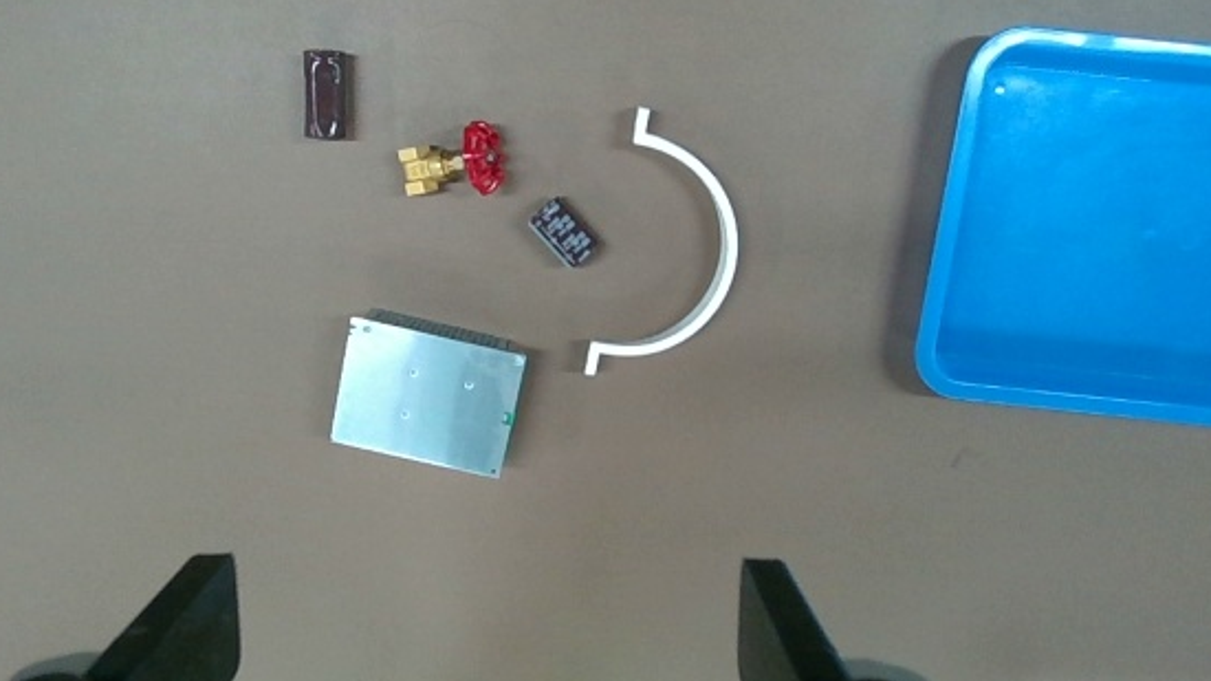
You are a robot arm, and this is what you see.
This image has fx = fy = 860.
1. Depth estimate for the metal box at pixel (430, 393), please. I need it in millimetres.
Roughly 628 millimeters
2. In the real world, how wide is the metal box at pixel (430, 393) (millimetres)?
Roughly 131 millimeters
